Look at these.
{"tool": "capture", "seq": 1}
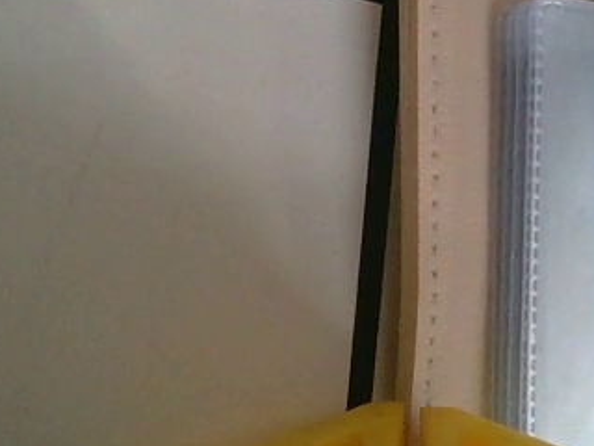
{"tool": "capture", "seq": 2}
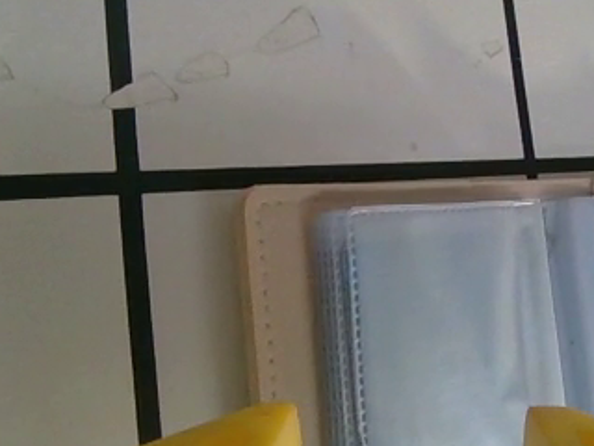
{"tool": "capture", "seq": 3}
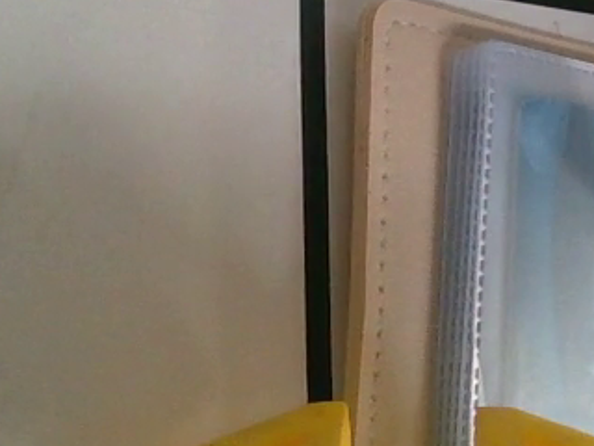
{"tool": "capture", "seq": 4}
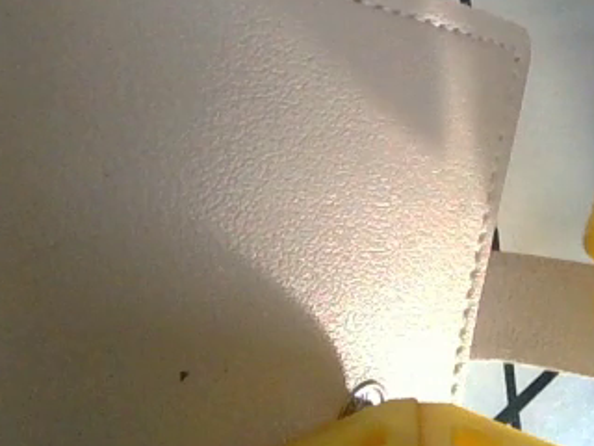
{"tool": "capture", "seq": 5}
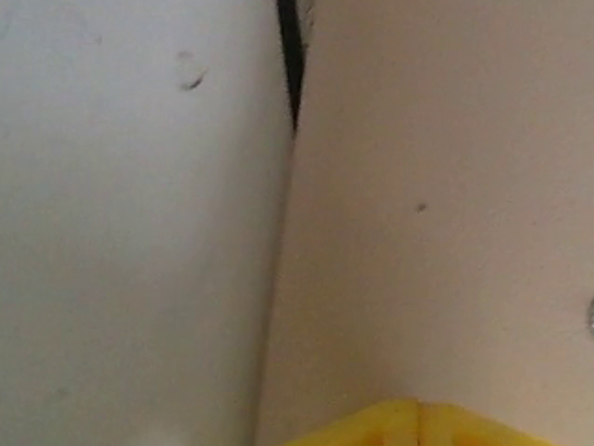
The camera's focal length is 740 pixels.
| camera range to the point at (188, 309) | 11.0 centimetres |
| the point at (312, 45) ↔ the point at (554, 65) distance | 3.7 centimetres |
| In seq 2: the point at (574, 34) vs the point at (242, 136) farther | the point at (574, 34) |
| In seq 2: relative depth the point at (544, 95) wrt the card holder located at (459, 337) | 3.4 centimetres |
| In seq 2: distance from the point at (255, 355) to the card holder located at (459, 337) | 4.2 centimetres |
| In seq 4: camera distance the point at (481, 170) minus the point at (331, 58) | 2.0 centimetres |
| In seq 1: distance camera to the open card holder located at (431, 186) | 9.3 centimetres |
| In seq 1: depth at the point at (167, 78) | 8.1 centimetres |
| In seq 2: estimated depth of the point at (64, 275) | 12.4 centimetres |
